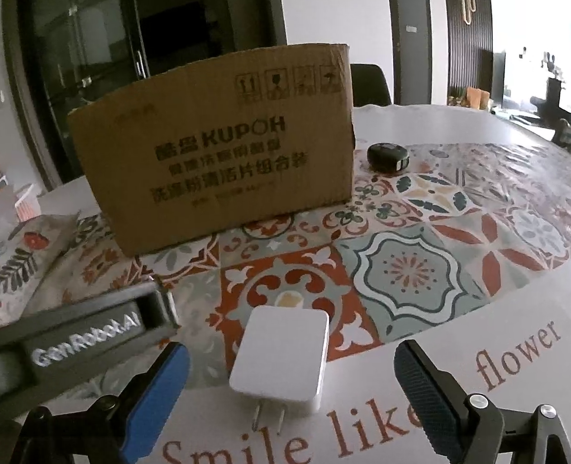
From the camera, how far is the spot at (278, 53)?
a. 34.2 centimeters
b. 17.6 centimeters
b
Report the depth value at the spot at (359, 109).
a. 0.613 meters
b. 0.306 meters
a
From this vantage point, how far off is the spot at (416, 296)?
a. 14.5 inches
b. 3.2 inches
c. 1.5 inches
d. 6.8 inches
d
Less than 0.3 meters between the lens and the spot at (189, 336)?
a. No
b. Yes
b
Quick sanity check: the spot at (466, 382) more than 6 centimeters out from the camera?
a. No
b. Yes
b
